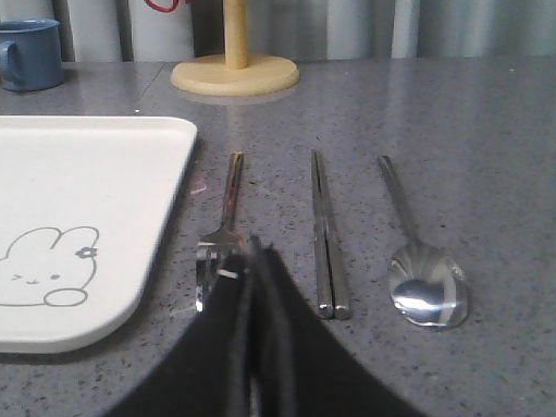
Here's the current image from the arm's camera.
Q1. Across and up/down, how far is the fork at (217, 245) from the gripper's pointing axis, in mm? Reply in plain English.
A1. The in-plane displacement from the gripper axis to the fork at (217, 245) amounts to 19 mm to the left and 82 mm down.

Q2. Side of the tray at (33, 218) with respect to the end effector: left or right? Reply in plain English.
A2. In the photo, the tray at (33, 218) is found to the left of the gripper.

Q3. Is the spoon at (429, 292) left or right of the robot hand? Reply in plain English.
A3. Measured against the claw, the spoon at (429, 292) lies right.

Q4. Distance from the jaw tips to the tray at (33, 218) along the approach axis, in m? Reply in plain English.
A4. In the pointing direction, the distance still to close between the jaws and the tray at (33, 218) is 0.196 m.

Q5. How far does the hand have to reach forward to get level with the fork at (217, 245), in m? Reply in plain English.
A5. In the gripper's forward direction, the gap from the tips to the fork at (217, 245) measures 0.157 m.

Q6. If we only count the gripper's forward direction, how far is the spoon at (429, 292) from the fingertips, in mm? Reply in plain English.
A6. The spoon at (429, 292) lies ahead of the gripper tips, along the gripper axis, by 122 mm.

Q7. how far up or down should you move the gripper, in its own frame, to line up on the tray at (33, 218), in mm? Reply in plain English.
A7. In the gripper's frame, the vertical correction needed to align with the tray at (33, 218) is 87 mm down.

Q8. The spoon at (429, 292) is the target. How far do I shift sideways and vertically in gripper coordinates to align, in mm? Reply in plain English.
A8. In the gripper frame, pointing the fingers straight at the spoon at (429, 292) calls for a shift of 86 mm to the right and 86 mm down.

